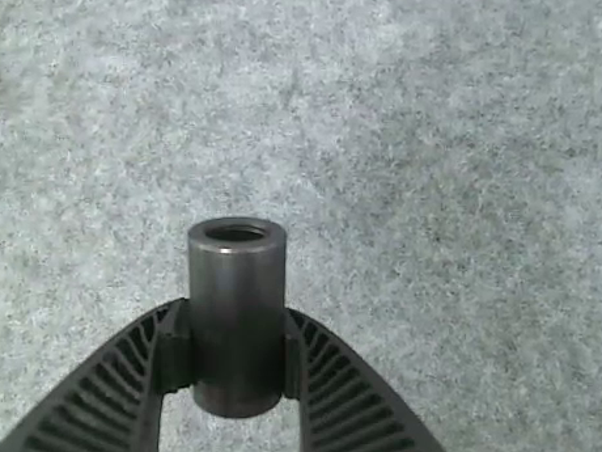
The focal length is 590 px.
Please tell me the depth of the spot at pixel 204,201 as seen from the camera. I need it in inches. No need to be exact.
It's 9 inches away.
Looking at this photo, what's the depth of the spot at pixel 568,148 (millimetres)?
Its depth is about 221 millimetres.
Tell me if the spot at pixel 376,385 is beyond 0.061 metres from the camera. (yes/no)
yes
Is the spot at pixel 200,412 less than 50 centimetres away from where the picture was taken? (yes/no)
yes
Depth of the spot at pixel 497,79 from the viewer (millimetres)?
Roughly 229 millimetres.
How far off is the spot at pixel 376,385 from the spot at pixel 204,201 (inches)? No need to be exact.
That's roughly 6 inches.
